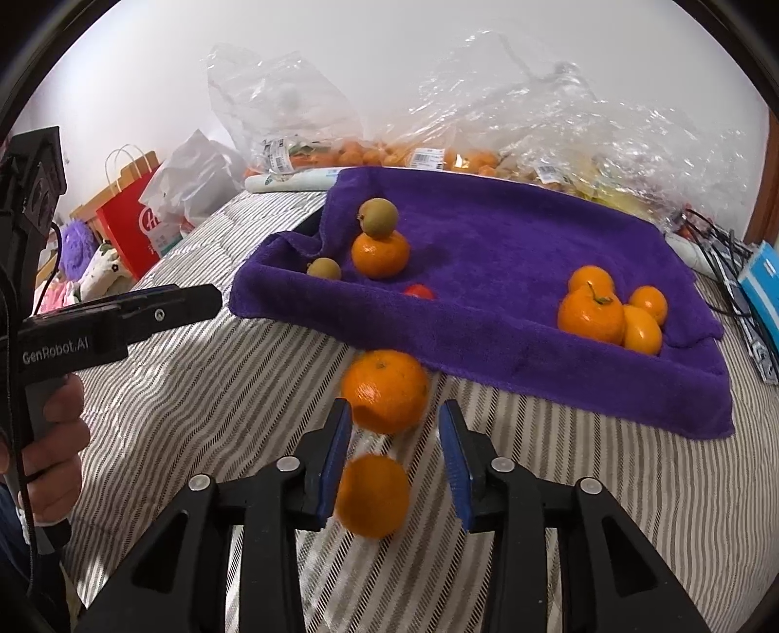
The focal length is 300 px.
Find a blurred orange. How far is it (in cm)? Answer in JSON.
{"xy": [384, 389], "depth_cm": 13.0}
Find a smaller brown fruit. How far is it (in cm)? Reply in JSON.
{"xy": [323, 268], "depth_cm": 20.5}
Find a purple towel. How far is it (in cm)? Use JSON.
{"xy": [487, 233], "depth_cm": 25.6}
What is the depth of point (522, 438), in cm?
13.7
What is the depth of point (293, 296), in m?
0.186
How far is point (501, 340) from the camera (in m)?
0.143
